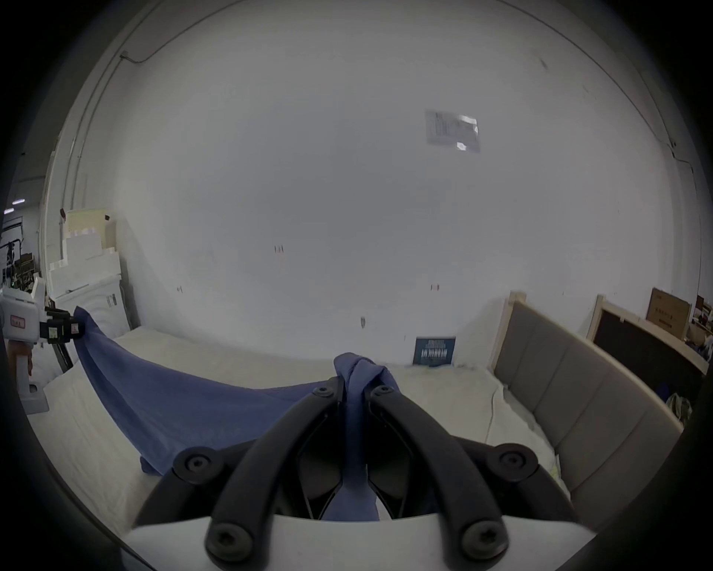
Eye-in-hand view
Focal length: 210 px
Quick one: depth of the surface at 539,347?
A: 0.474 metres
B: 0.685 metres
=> A
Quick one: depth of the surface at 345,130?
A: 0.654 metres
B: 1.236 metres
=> A
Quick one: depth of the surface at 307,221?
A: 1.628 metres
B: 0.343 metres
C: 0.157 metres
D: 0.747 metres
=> D
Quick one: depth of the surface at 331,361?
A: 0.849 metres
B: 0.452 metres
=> A
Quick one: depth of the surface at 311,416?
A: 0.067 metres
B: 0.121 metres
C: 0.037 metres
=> A
